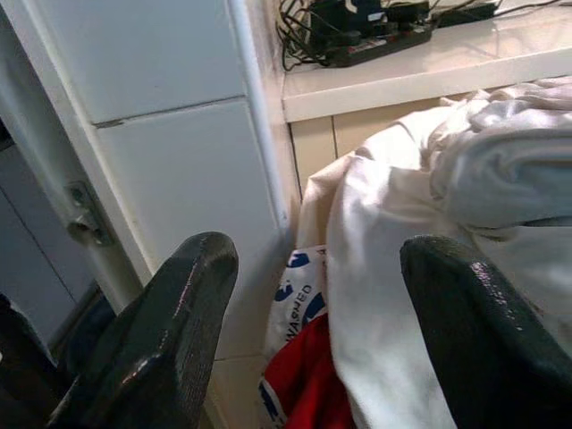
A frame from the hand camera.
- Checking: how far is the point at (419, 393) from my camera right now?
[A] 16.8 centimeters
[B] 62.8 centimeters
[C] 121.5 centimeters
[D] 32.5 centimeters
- [A] 16.8 centimeters
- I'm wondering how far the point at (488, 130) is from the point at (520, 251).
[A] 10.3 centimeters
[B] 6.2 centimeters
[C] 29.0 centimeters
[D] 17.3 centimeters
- [B] 6.2 centimeters
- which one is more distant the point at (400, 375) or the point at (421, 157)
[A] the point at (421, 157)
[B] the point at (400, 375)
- [A] the point at (421, 157)
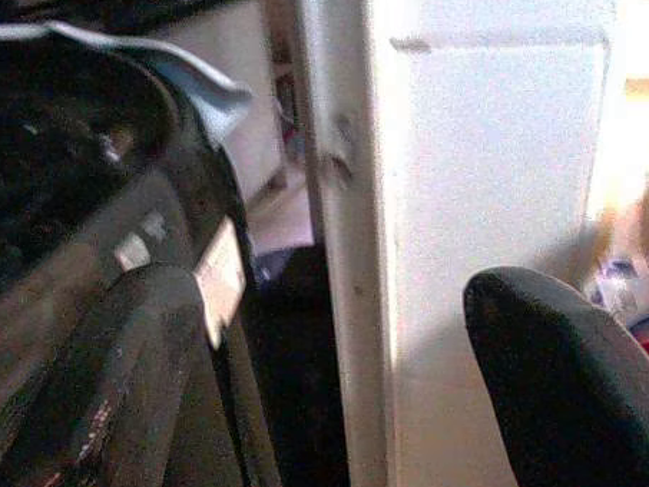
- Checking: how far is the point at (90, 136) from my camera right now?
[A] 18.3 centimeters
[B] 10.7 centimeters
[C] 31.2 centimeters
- [C] 31.2 centimeters
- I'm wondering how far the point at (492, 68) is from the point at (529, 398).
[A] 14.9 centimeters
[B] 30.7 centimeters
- [B] 30.7 centimeters
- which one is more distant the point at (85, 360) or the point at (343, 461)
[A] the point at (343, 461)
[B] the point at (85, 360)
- [A] the point at (343, 461)
